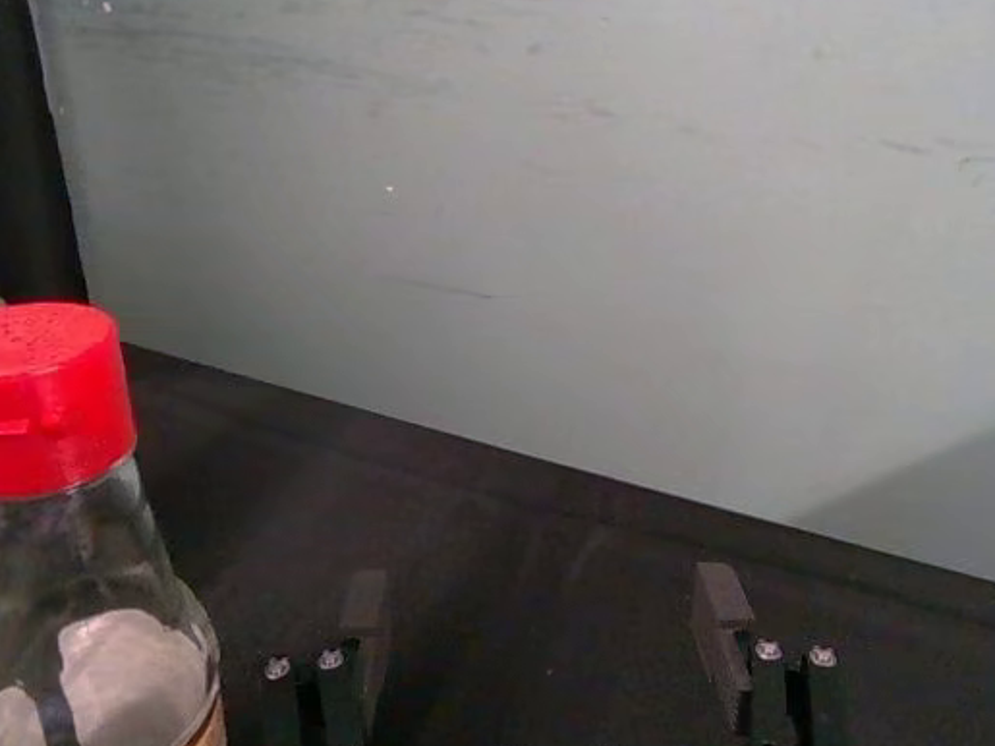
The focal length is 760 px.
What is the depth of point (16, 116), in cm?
78.8
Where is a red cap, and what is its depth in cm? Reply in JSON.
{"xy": [20, 379], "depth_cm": 11.3}
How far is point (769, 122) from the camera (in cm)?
57.8
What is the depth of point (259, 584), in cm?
31.4
